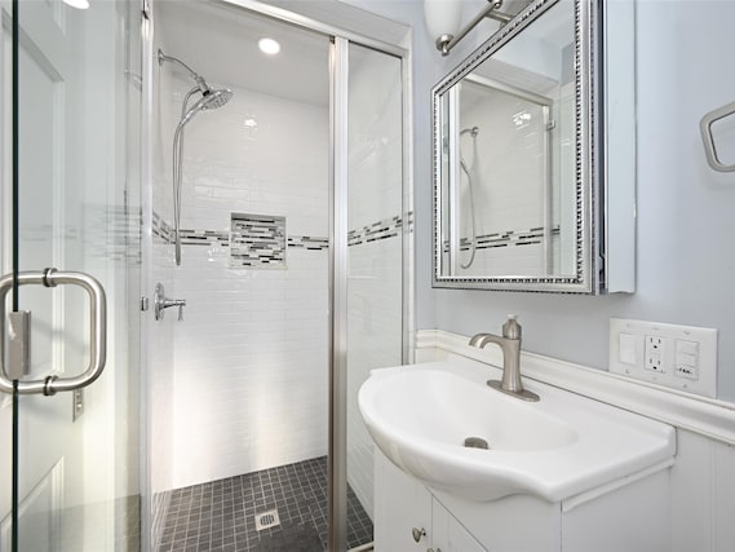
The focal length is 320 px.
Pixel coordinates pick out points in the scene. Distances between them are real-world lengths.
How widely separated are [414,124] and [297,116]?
0.93m

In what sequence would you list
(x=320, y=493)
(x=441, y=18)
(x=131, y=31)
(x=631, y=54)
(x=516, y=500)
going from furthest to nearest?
1. (x=320, y=493)
2. (x=441, y=18)
3. (x=131, y=31)
4. (x=631, y=54)
5. (x=516, y=500)

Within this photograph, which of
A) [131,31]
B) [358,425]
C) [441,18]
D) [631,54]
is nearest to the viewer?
[631,54]

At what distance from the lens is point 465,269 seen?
1.08m

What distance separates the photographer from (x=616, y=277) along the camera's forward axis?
67cm

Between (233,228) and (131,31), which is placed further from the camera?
(233,228)

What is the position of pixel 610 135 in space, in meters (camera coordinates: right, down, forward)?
(0.51, -0.29, 0.67)

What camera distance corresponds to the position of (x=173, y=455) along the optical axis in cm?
165

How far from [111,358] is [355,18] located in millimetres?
1397

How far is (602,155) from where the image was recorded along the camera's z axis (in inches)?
26.6

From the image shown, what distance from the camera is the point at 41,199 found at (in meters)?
0.45

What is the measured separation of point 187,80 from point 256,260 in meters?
1.01

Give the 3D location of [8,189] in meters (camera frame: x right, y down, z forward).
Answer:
(-0.68, -0.16, 0.59)

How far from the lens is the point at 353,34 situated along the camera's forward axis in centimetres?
130

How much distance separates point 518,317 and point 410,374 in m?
0.37

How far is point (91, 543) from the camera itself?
0.67 metres

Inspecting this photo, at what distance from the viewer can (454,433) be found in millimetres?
878

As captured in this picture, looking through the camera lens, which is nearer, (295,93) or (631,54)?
(631,54)

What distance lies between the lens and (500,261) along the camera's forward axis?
97cm

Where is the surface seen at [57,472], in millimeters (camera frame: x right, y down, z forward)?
(-529, 335, 532)

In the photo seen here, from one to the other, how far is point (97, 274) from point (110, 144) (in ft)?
1.10

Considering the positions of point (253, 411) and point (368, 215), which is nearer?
point (368, 215)

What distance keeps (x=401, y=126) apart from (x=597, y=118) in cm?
82
